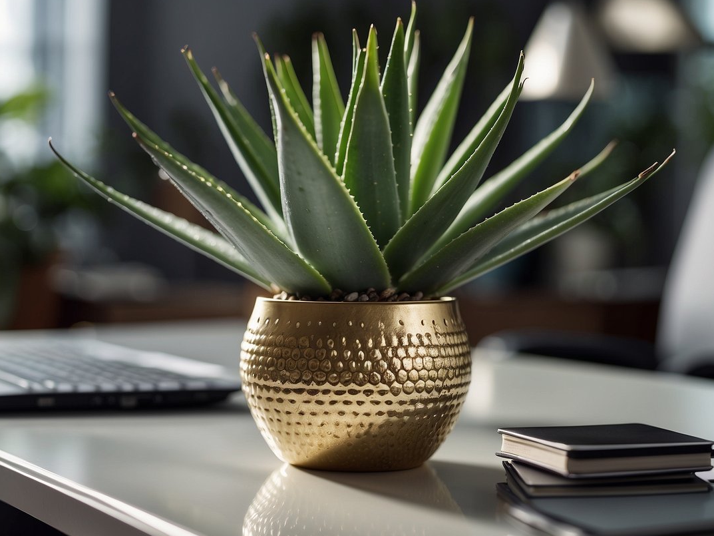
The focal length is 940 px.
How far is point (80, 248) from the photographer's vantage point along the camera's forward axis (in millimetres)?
5958

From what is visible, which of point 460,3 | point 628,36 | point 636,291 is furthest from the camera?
point 460,3

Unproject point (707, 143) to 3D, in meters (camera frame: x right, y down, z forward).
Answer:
(2.02, -0.72, 5.38)

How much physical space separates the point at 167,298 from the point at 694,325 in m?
2.35

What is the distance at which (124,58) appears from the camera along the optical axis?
6.02m

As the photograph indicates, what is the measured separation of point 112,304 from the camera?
3775 millimetres

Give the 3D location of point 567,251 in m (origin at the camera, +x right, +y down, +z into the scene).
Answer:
(1.10, -0.09, 4.90)

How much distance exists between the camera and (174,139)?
5951 mm

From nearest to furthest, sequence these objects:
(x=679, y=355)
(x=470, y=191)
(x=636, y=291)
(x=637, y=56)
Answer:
1. (x=470, y=191)
2. (x=679, y=355)
3. (x=636, y=291)
4. (x=637, y=56)

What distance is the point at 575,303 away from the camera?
363 centimetres

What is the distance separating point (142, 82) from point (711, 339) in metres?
4.83

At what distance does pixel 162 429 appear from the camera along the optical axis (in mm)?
761

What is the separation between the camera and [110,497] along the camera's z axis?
522 mm

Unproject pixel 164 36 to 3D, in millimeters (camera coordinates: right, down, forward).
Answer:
(-1247, -1498, 6105)

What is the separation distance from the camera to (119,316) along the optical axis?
12.3 feet

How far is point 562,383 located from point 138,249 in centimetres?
529

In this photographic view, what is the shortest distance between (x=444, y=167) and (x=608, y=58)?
10.4 feet

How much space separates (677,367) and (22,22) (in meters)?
5.09

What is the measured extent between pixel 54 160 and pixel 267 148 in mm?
4070

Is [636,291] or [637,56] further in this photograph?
[637,56]

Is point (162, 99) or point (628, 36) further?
point (162, 99)

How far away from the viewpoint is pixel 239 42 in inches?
240

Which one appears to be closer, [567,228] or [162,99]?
[567,228]
